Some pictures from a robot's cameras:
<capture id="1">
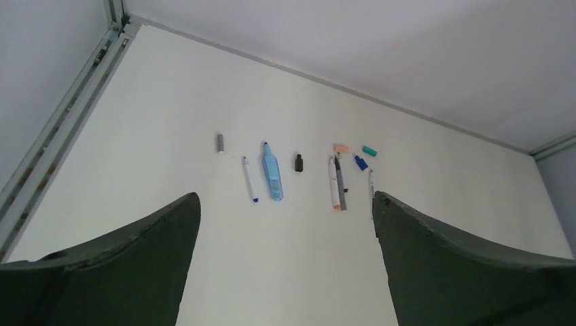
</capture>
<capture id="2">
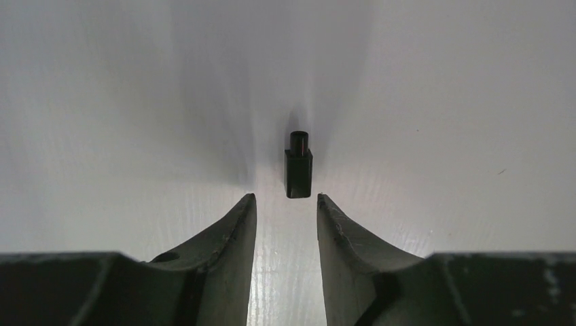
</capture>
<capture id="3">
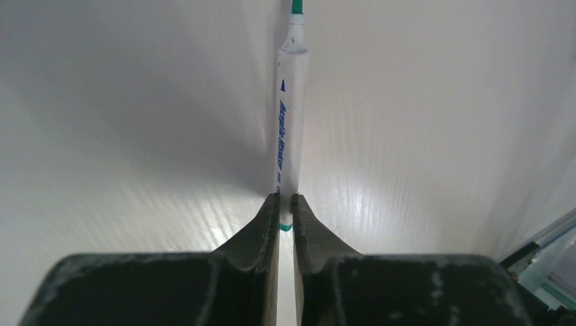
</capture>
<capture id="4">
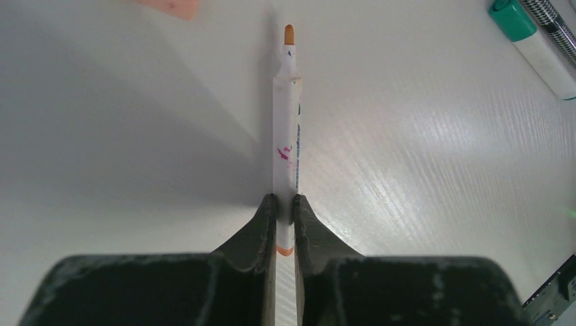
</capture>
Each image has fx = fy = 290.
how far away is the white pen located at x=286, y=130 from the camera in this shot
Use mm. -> 128 mm
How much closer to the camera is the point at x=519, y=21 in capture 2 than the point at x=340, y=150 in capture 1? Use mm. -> 476 mm
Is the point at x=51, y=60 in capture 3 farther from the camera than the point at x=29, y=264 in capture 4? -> no
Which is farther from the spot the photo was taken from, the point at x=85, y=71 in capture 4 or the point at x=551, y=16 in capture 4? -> the point at x=551, y=16 in capture 4
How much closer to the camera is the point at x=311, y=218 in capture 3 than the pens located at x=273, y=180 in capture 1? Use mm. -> 410 mm
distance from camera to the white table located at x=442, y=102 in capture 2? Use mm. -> 150 mm
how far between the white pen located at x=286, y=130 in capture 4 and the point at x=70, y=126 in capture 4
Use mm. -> 80 mm
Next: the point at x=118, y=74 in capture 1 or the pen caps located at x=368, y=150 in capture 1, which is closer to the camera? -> the point at x=118, y=74 in capture 1
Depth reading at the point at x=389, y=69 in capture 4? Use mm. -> 147 mm
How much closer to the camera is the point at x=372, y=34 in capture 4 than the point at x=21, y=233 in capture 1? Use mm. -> 240 mm
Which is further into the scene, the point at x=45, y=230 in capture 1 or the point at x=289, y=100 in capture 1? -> the point at x=289, y=100 in capture 1
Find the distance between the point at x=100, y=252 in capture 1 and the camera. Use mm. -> 76 mm
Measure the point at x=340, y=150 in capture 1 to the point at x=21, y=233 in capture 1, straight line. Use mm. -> 525 mm
